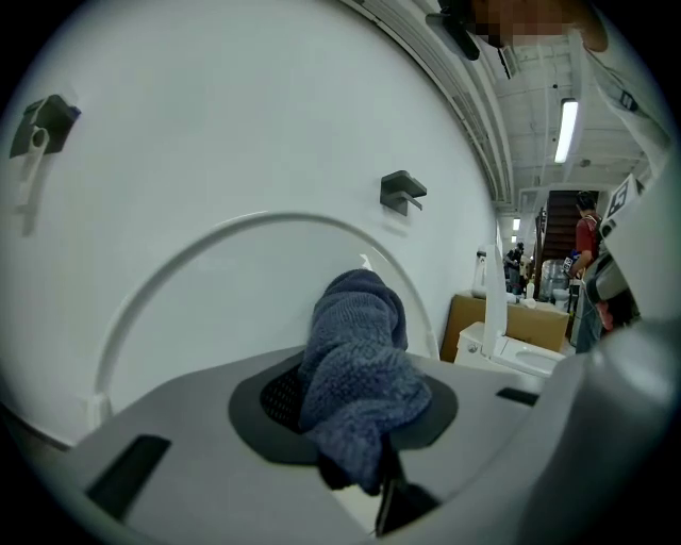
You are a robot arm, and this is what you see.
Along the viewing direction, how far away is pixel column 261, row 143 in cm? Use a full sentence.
The picture puts pixel column 261, row 143 at a depth of 29.1 cm.
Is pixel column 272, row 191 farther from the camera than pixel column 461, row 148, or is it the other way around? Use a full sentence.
When pixel column 272, row 191 and pixel column 461, row 148 are compared by camera distance, the farther is pixel column 461, row 148.
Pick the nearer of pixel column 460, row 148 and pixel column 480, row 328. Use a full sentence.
Between pixel column 460, row 148 and pixel column 480, row 328, the one that comes first in depth is pixel column 480, row 328.
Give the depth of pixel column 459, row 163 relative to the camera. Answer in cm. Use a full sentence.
From where the picture was taken, pixel column 459, row 163 is about 108.5 cm away.
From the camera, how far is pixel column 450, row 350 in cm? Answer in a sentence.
The distance from the camera to pixel column 450, row 350 comes out to 95.6 cm.
